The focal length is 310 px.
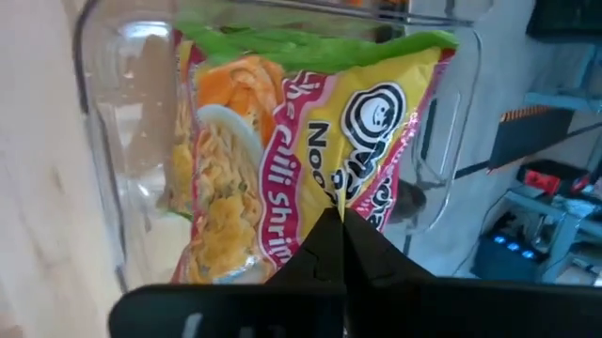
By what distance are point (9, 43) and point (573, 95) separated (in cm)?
289.6

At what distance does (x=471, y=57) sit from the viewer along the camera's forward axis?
5.717 feet

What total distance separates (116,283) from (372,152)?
25.4 centimetres

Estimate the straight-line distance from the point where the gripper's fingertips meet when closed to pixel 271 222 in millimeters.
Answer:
27

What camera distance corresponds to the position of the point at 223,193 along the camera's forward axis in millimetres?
138

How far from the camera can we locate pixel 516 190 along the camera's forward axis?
2631 millimetres

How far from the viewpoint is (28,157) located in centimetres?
18.8

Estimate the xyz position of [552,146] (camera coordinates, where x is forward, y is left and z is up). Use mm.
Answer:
(2902, -2398, 235)

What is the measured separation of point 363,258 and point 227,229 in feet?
0.272

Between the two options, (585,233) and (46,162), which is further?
(585,233)

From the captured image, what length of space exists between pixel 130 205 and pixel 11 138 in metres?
0.081

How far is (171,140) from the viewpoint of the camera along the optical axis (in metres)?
0.232

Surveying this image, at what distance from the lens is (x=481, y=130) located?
2087mm

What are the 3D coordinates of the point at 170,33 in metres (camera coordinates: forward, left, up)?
(0.205, 0.092, 0.094)

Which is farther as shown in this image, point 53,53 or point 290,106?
point 53,53

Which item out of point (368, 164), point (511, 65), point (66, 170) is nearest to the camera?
point (368, 164)

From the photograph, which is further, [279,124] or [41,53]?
[41,53]

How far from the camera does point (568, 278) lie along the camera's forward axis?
2346mm

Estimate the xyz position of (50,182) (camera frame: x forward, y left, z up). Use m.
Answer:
(0.199, 0.169, -0.008)

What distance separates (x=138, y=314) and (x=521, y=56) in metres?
2.636

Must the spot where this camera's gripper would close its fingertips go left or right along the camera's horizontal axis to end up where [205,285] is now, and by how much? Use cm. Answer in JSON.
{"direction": "left", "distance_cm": 2.2}

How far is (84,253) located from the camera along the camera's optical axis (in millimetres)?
227

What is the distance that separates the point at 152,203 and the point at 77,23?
13.1 centimetres

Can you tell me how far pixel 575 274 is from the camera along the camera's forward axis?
7.622 feet

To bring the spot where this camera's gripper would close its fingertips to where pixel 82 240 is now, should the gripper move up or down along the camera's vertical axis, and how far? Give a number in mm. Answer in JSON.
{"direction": "down", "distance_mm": 34}

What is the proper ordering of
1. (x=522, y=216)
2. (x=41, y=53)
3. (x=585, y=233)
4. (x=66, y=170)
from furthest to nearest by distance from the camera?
(x=522, y=216)
(x=585, y=233)
(x=66, y=170)
(x=41, y=53)

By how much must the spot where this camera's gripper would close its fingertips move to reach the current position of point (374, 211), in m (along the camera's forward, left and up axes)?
(0.003, -0.015, 0.003)
